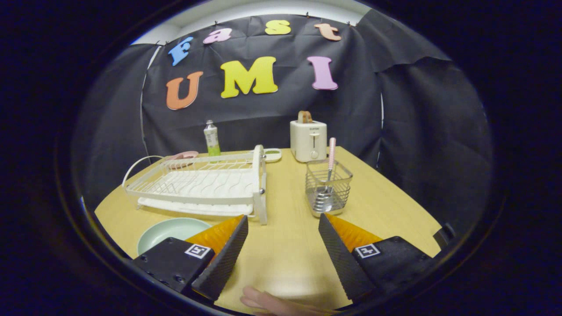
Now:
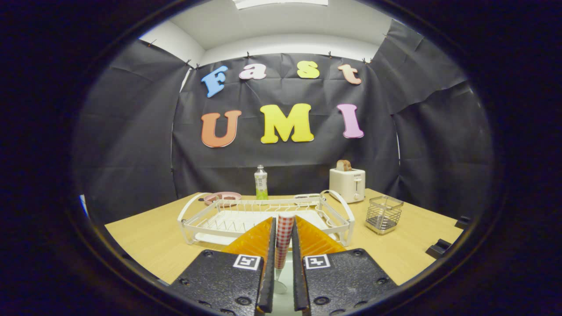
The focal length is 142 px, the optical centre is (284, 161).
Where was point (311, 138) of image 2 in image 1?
[274, 89]
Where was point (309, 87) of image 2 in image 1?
[277, 42]
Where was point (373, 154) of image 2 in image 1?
[350, 109]
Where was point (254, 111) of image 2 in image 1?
[215, 69]
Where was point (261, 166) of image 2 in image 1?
[210, 122]
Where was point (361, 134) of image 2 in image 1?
[334, 86]
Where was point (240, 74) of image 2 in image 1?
[205, 40]
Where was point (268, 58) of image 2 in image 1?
[236, 22]
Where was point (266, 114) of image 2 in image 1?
[227, 70]
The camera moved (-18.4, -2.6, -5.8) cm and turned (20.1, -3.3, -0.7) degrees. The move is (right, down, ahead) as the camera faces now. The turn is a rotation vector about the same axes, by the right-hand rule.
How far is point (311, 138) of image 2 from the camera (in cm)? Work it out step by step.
In image 1: (274, 89)
Lens distortion: too large to triangulate
Depth: about 88.6 cm
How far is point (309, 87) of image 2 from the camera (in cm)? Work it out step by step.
In image 1: (277, 42)
Lens distortion: too large to triangulate
Depth: about 90.4 cm
